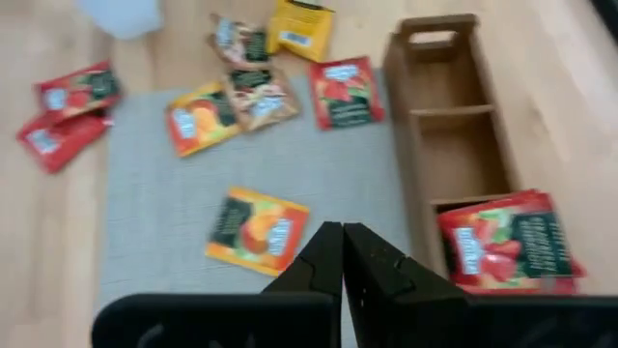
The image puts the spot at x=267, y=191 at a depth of 29.2 cm.
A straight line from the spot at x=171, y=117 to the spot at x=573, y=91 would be 40.8 cm long.
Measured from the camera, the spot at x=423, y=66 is 31.6 cm away.
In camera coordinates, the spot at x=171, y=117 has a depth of 31.0 cm.
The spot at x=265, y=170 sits 29.9 cm from the camera.
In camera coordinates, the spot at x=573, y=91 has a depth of 32.1 cm.
